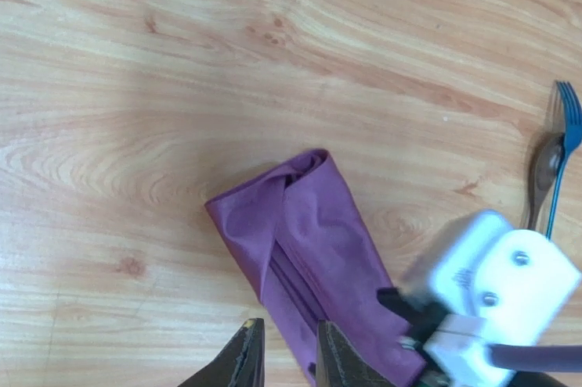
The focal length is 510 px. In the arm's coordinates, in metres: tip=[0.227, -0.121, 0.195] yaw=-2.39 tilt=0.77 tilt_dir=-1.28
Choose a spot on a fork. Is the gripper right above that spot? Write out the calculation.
Fork: pixel (573, 133)
Going straight down, the gripper lands at: (173, 238)
Gap right in the image: about 0.325 m
Gap up in the image: about 0.075 m
Image right, in the arm's axes = (cos(yaw), sin(yaw)) = (cos(-2.39), sin(-2.39)) = (-0.731, -0.683)
Image up, in the arm's axes = (-sin(yaw), cos(yaw)) = (0.683, -0.731)
Move = gap right * image right + gap up * image up = 0.325 * (-0.731, -0.683) + 0.075 * (0.683, -0.731) = (-0.186, -0.277) m
New position = tip + move = (0.227, -0.121) + (-0.186, -0.277) = (0.041, -0.398) m
Length of the move = sqrt((-0.186)^2 + (-0.277)^2) = 0.334 m
Lined up (within 0.02 m)? 0.334 >= 0.02, so no
